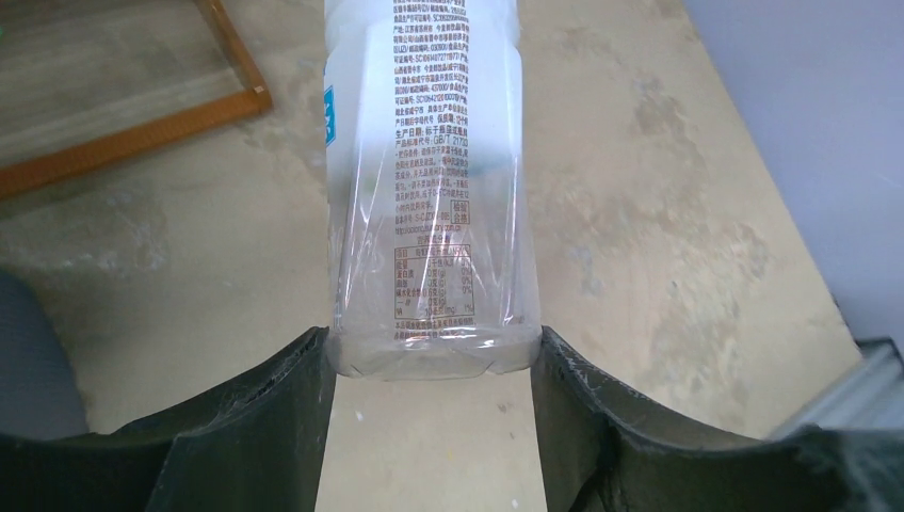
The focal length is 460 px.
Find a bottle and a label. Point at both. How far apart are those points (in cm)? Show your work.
Bottle: at (431, 248), depth ≈ 11.3 cm
Label: at (431, 27), depth ≈ 11.9 cm
Gap across the image ≈ 5.8 cm
Depth gap = 11.9 − 11.3 = 0.6 cm
Total distance = √(gap across the image² + depth gap²) = √(5.8² + 0.6²) = 5.8 cm
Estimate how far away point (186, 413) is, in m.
0.078
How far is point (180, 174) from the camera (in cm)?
39.0
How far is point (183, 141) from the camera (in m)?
0.397
